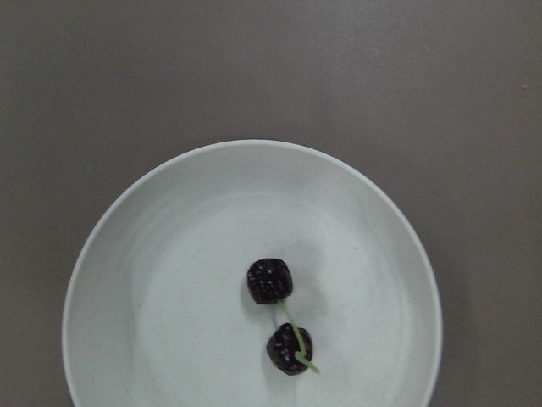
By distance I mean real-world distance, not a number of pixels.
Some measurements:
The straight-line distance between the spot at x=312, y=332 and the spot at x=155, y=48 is 0.20 meters.
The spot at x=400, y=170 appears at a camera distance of 0.24 meters.
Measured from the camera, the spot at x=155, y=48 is 0.25 meters away.
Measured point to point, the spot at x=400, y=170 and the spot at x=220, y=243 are 0.12 meters apart.
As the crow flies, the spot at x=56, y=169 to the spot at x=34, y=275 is 0.07 meters.
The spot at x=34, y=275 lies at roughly 0.23 meters from the camera.
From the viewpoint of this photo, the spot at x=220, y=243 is 0.23 meters away.
